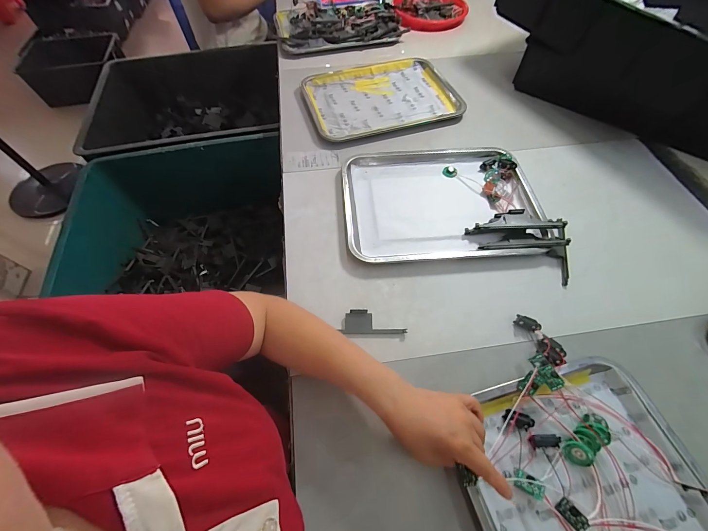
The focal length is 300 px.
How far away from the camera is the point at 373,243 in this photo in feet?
1.698

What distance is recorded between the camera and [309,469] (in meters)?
0.354

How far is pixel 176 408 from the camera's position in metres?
0.218

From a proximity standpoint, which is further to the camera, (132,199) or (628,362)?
(132,199)

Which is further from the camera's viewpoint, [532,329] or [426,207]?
[426,207]

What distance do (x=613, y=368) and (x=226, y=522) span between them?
47.7cm

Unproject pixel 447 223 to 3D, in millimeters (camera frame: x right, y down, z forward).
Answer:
(170, -76, 545)

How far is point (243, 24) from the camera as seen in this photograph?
1.132 m

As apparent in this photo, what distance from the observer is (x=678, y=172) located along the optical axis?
0.633m

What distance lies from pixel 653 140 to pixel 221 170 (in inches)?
41.22

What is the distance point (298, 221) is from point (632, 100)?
758 mm

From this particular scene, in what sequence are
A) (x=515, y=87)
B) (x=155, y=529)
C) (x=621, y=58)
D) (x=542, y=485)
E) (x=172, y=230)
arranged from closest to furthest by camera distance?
(x=155, y=529)
(x=542, y=485)
(x=621, y=58)
(x=515, y=87)
(x=172, y=230)

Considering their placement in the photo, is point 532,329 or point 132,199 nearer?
point 532,329

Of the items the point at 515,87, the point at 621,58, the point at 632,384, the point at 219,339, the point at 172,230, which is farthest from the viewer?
the point at 172,230

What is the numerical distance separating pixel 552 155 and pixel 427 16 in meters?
0.619

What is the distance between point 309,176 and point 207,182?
16.01 inches

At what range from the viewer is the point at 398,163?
2.024ft

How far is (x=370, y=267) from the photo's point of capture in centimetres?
49.3

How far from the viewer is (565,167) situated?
0.619m

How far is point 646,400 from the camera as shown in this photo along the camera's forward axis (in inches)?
14.78

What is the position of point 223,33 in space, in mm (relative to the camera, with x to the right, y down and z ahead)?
(-464, -823, 1059)

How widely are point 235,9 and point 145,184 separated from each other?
0.670m

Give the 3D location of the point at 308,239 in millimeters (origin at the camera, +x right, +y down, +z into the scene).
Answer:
(-80, -45, 527)
